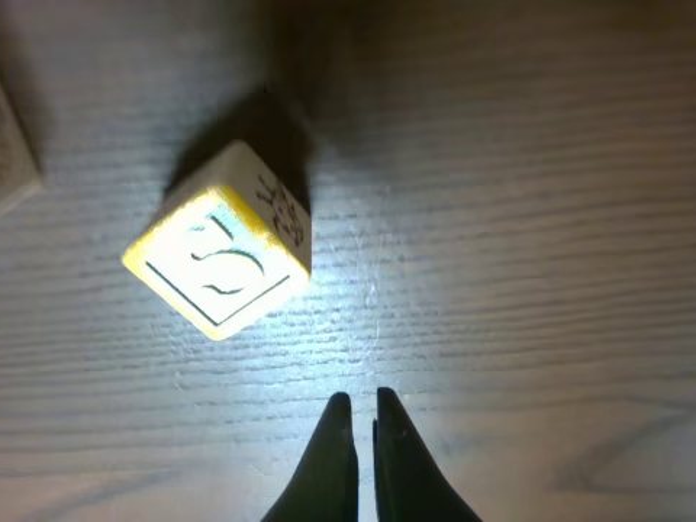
The camera is separated from the spot at pixel (90, 311) by 0.141 m.
The depth of the spot at pixel (545, 406) minus the depth of the spot at pixel (405, 89) comes out to 0.058 m.
Between the spot at pixel (572, 115) and the spot at pixel (138, 342), the lens is nearest to the spot at pixel (572, 115).
In the real scene, the spot at pixel (528, 181) and the spot at pixel (572, 115) are separated by 0.020 m, point to point.
The z-distance from the camera to the spot at pixel (441, 321) is 0.152 m.
The estimated depth of the spot at pixel (528, 181) from the camera is 0.130 m.
